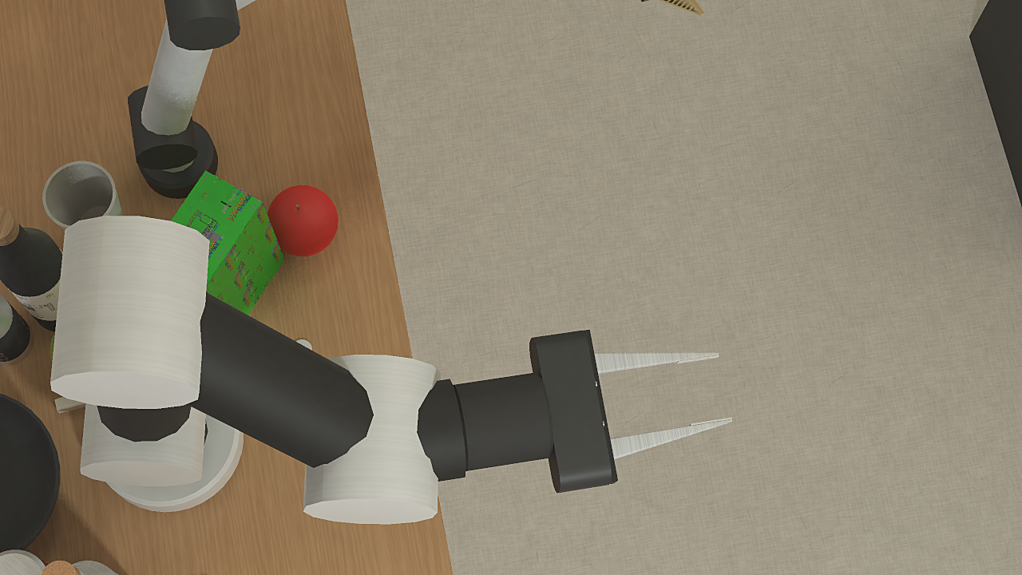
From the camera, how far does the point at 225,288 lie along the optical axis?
1.631 meters

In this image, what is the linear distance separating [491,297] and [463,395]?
128.8 centimetres

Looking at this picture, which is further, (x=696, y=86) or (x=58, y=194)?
(x=696, y=86)

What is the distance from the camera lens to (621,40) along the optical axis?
9.352 feet

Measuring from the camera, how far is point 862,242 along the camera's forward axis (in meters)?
2.740

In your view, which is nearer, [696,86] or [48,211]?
[48,211]

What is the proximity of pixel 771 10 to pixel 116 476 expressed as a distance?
1.630m

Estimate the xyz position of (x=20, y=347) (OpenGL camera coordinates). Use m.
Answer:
(-0.476, -0.059, -1.699)

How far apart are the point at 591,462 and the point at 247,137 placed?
57.5 cm

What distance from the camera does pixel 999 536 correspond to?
102.20 inches

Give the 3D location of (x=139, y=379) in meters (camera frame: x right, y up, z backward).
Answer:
(-0.267, -0.066, -1.258)

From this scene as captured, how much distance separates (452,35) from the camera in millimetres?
2854

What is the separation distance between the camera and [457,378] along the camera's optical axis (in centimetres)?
267.5

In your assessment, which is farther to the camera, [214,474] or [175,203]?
[175,203]

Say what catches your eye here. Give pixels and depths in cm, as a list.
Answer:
- cup [80,193]: 173.8 cm
- bottle [30,268]: 158.4 cm

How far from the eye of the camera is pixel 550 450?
1440 mm

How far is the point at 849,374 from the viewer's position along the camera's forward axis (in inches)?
105.27

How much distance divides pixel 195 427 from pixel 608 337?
1214 millimetres
